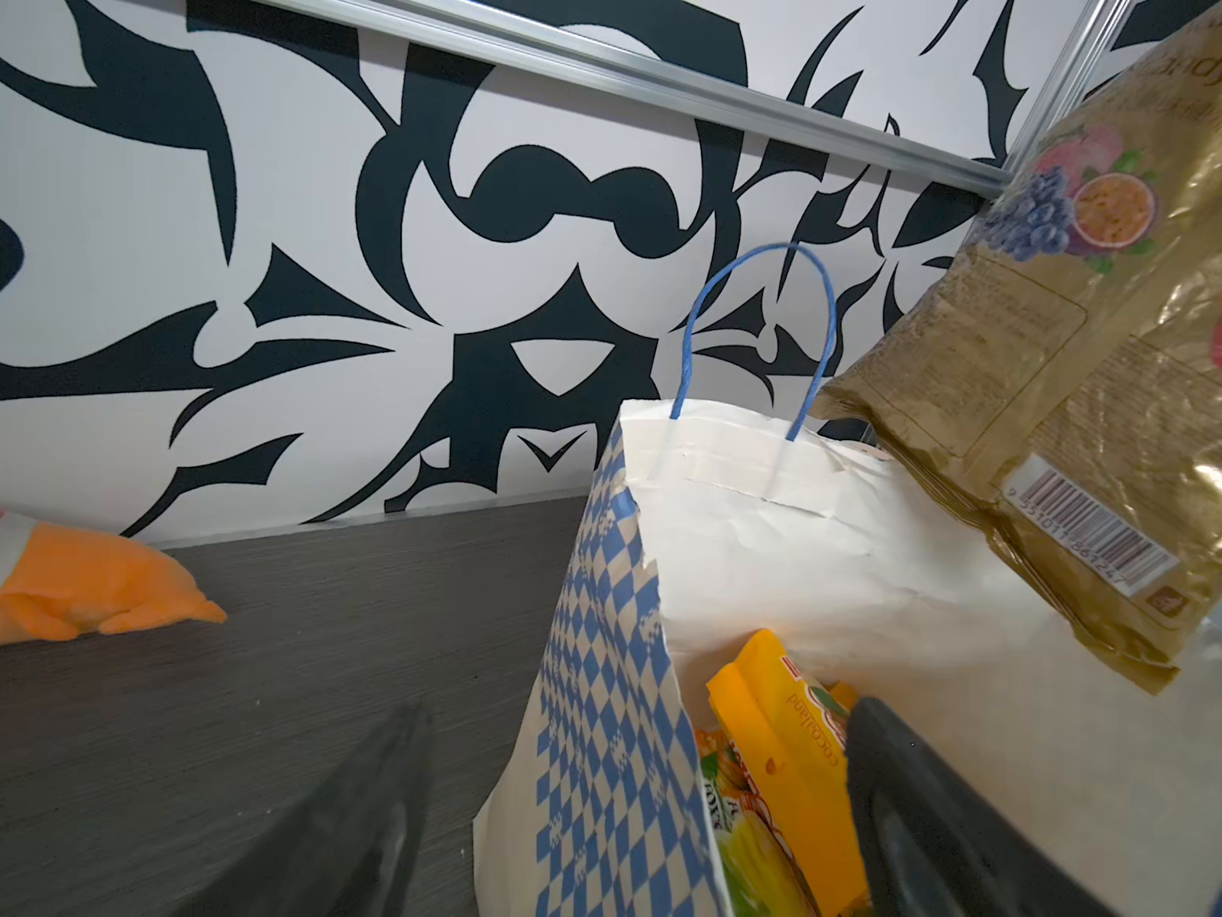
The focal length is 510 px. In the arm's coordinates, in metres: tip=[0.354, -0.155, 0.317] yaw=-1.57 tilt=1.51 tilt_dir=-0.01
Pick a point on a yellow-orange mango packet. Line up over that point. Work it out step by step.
Yellow-orange mango packet: at (780, 717)
Spot straight below the gripper: below the image
Error right in the image: about 0.130 m
Error up in the image: about 0.131 m
Image right, in the arm's axes = (cos(yaw), sin(yaw)) = (cos(-1.57), sin(-1.57)) = (0.001, -1.000)
Image up, in the arm's axes = (-sin(yaw), cos(yaw)) = (1.000, 0.001)
Move = error right * image right + error up * image up = 0.130 * (0.001, -1.000) + 0.131 * (1.000, 0.001) = (0.131, -0.130) m
New position = tip + move = (0.354, -0.155) + (0.131, -0.130) = (0.485, -0.285) m
Distance to move = sqrt(0.131^2 + (-0.130)^2) = 0.185 m
Lined up before the move (within 0.02 m)? 0.185 >= 0.02, so no
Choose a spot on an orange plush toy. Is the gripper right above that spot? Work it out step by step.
Orange plush toy: at (104, 584)
Spot straight below the gripper: below the image
Error right in the image: about -0.314 m
Error up in the image: about 0.201 m
Image right, in the arm's axes = (cos(yaw), sin(yaw)) = (cos(-1.57), sin(-1.57)) = (0.001, -1.000)
Image up, in the arm's axes = (-sin(yaw), cos(yaw)) = (1.000, 0.001)
Move = error right * image right + error up * image up = -0.314 * (0.001, -1.000) + 0.201 * (1.000, 0.001) = (0.201, 0.314) m
New position = tip + move = (0.354, -0.155) + (0.201, 0.314) = (0.555, 0.159) m
Distance to move = sqrt(0.201^2 + 0.314^2) = 0.373 m
Lined up (within 0.02 m)? 0.373 >= 0.02, so no
